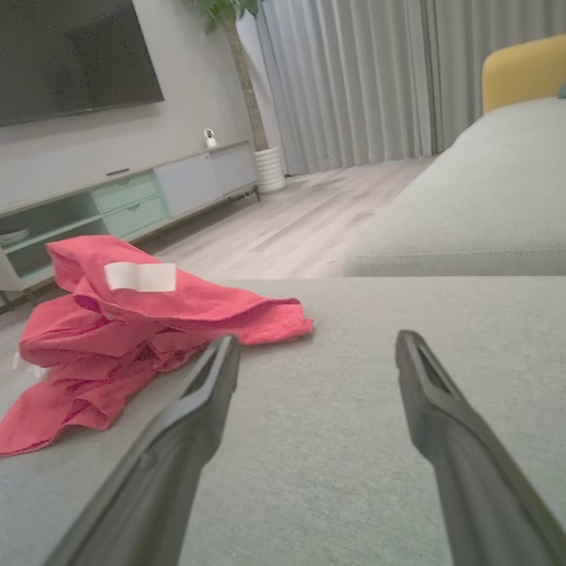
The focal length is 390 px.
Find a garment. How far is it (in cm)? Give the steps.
Location: (140, 331)
Edges: (72, 238), (141, 387)
Span in the image = √((141 − 72)² + (387 − 238)²) = 164 px
Actual span ≈ 14.9 cm
Distance from the camera = focal length × actual span ÷ span in the image = 390 × 14.9 ÷ 164 = 35.4 cm
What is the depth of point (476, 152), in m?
1.08
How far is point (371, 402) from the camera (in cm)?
25.9
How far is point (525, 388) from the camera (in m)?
0.24
